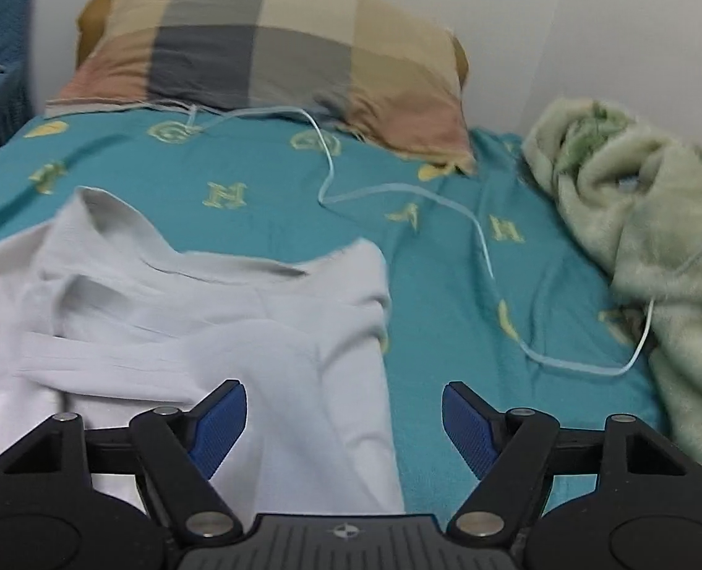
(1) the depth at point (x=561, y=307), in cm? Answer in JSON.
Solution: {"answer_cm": 42.9}
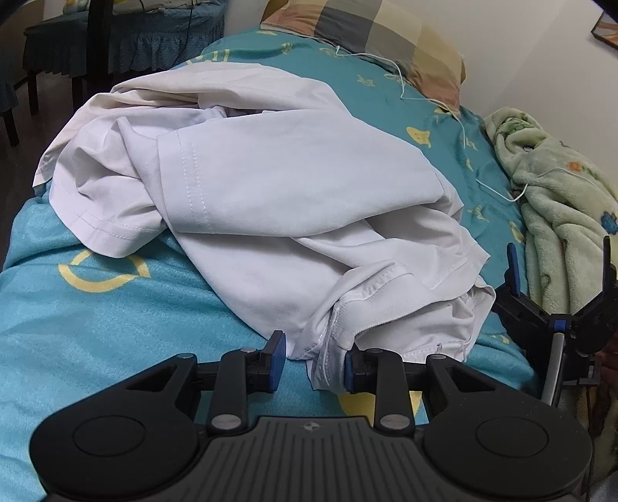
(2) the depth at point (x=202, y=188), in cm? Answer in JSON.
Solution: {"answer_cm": 14.2}
